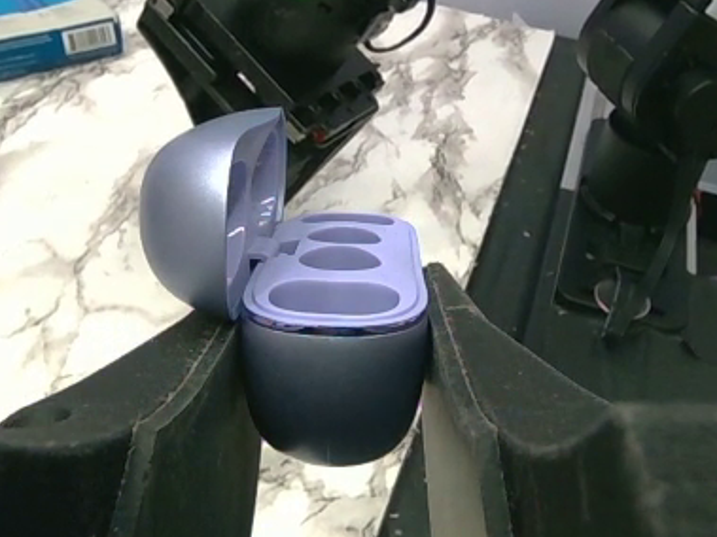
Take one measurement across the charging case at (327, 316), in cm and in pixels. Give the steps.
Physical size ≈ 5.3 cm
Endpoints: (202, 126), (405, 434)
Size in the image = sqrt((405 - 202)^2 + (434 - 126)^2) = 369 px
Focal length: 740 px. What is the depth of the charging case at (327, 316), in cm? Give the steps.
Distance = focal length * physical size / size in the image = 740 * 5.3 / 369 = 10.6 cm
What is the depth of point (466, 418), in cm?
7.4
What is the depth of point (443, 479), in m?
0.091
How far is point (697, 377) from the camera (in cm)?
37.0
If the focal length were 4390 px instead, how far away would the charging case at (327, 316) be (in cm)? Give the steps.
Distance = focal length * physical size / size in the image = 4390 * 5.3 / 369 = 63.1 cm
